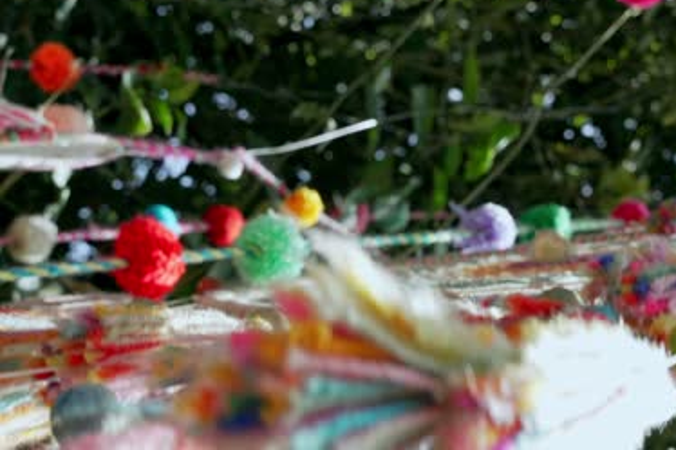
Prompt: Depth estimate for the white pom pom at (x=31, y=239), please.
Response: Roughly 942 mm

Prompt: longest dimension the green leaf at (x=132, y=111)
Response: Roughly 39 mm

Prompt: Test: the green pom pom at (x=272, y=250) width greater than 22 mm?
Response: Yes

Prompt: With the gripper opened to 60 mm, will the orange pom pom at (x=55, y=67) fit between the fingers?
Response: Yes

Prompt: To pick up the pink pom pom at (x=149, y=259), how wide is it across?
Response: Roughly 36 mm

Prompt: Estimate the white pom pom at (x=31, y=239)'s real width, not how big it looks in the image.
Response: Roughly 30 mm

